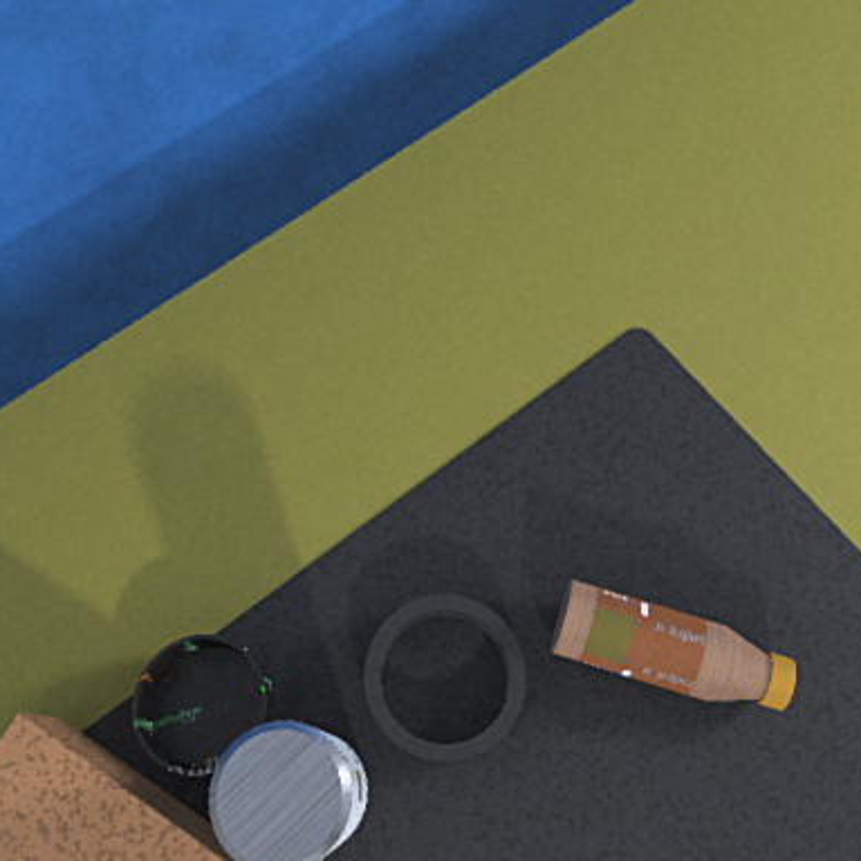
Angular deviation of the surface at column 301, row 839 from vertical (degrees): 90
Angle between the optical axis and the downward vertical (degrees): 21
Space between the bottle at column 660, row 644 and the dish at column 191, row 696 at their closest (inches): 6.6
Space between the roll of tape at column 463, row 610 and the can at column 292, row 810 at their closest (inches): 0.8
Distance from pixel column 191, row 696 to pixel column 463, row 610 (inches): 6.7
